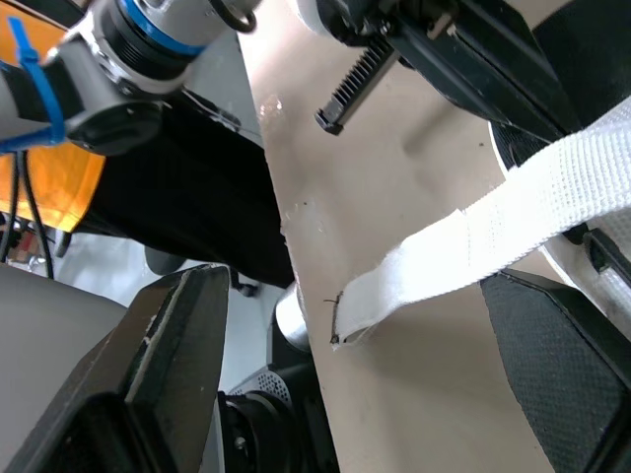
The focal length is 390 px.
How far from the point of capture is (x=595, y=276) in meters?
0.101

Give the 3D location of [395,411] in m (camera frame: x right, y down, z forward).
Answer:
(0.036, 0.079, 0.177)

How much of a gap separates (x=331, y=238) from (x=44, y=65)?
205mm

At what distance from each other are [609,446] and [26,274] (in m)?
0.258

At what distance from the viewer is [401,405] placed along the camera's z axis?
0.176 meters

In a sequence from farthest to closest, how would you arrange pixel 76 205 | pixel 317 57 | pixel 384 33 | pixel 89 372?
pixel 76 205
pixel 317 57
pixel 384 33
pixel 89 372

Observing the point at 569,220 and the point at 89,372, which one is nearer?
the point at 89,372

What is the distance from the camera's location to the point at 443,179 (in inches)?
8.12

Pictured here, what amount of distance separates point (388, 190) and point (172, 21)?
14.7 cm

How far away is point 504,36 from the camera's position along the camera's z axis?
11.0 centimetres

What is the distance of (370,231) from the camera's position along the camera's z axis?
224 millimetres

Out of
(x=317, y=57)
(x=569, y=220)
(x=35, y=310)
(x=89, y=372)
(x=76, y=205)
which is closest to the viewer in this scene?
(x=89, y=372)

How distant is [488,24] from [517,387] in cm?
10.0

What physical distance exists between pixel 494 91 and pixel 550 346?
0.240 ft

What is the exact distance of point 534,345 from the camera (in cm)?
7.7

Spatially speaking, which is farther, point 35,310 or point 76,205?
point 76,205

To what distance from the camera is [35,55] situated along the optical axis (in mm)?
235

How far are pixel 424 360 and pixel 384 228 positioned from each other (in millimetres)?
76

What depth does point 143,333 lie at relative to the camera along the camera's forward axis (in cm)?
6.4

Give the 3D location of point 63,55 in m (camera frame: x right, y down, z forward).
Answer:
(-0.155, -0.113, 0.234)

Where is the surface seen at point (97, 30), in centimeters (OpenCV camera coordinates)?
(-12.6, -12.0, 21.9)

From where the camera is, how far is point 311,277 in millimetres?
241

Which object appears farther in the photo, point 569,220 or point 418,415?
point 418,415
